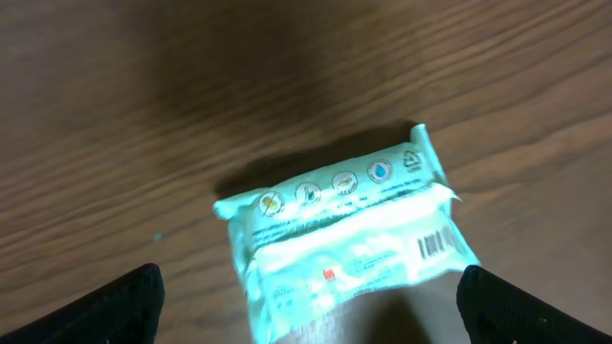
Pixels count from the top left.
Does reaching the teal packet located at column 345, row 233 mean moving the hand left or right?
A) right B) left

A) right

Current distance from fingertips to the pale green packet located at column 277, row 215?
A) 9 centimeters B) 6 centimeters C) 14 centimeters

B) 6 centimeters

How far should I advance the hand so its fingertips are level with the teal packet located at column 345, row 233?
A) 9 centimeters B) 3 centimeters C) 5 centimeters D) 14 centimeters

C) 5 centimeters

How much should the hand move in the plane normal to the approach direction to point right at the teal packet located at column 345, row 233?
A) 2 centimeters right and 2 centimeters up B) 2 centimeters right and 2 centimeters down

B) 2 centimeters right and 2 centimeters down

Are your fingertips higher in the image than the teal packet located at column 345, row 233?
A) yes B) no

B) no

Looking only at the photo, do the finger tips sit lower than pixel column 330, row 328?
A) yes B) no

B) no

